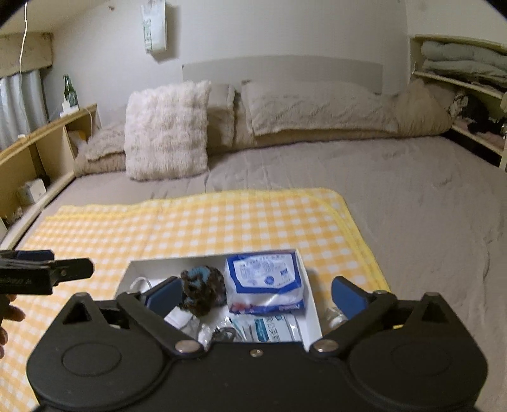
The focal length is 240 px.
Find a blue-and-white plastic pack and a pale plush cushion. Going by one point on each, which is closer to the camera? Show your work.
Blue-and-white plastic pack: at (263, 282), depth ≈ 34.2 cm
Pale plush cushion: at (166, 119), depth ≈ 73.2 cm
Depths: 34.2 < 73.2
Closer: blue-and-white plastic pack
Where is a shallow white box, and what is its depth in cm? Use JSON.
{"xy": [155, 271], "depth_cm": 41.1}
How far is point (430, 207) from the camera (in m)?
0.524
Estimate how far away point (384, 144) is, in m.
0.886
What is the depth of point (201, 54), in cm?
97.8
